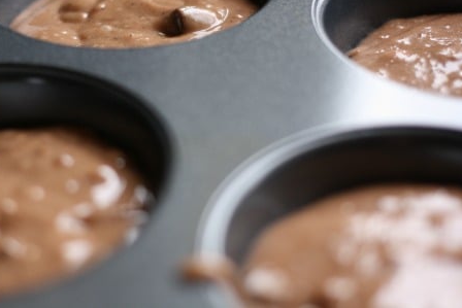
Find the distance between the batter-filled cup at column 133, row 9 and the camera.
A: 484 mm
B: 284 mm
B

